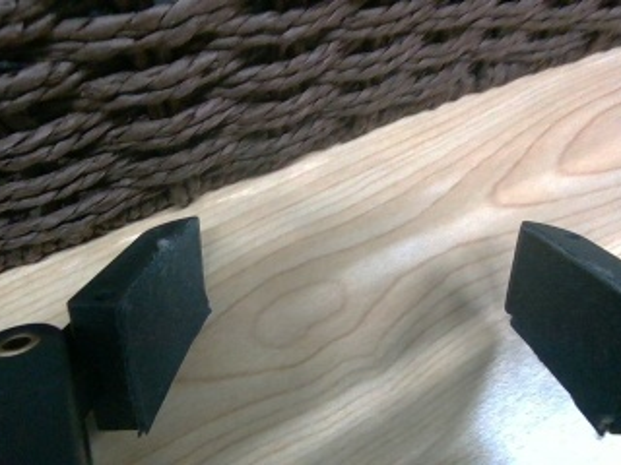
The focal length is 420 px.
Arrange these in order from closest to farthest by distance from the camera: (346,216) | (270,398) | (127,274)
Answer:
(127,274)
(270,398)
(346,216)

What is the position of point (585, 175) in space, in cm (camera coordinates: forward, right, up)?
(13.3, 8.8, 1.8)

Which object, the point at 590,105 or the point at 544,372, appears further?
the point at 590,105

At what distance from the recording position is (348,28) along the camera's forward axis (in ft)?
0.33

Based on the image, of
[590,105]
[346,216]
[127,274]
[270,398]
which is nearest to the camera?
[127,274]

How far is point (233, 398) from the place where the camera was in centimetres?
9.4

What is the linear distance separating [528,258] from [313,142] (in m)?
0.07

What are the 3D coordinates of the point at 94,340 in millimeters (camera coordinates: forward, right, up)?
(63, -32, -16)

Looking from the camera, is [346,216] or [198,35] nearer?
[198,35]

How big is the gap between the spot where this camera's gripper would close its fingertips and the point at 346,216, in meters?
0.01

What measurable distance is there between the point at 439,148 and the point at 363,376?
2.99 inches

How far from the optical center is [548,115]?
0.14 metres

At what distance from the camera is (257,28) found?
0.09 meters

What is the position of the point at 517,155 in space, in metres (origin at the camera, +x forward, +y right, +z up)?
(0.134, 0.067, 0.025)

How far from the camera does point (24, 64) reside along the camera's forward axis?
2.93 inches

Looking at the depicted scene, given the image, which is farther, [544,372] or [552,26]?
[552,26]

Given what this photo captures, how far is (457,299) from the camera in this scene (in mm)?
109

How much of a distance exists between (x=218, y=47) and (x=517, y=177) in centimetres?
9.6

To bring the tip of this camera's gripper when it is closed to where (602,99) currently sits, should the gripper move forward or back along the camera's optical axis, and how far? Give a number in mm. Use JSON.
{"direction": "forward", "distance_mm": 37}

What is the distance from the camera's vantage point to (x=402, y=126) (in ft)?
0.45

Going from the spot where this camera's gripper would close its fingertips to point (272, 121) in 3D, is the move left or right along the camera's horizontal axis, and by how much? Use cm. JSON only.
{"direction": "left", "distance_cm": 2.2}

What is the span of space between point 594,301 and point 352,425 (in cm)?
5.5

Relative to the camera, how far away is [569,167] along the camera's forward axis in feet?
0.44

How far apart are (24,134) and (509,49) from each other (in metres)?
0.14

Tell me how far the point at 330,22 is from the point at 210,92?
0.105 ft

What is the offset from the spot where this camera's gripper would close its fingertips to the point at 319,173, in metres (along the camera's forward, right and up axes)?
(0.012, -0.009, 0.025)

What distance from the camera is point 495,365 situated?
3.98 inches
